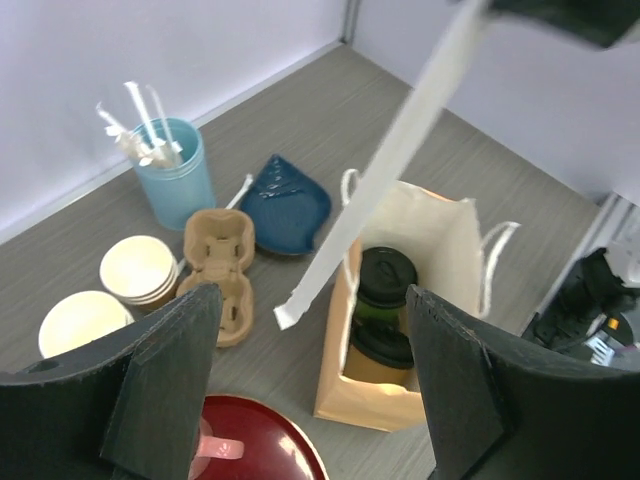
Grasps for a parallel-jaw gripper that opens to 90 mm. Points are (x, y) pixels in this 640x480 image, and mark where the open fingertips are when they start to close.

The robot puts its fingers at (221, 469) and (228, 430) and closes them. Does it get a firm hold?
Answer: Yes

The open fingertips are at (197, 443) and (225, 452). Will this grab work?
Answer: No

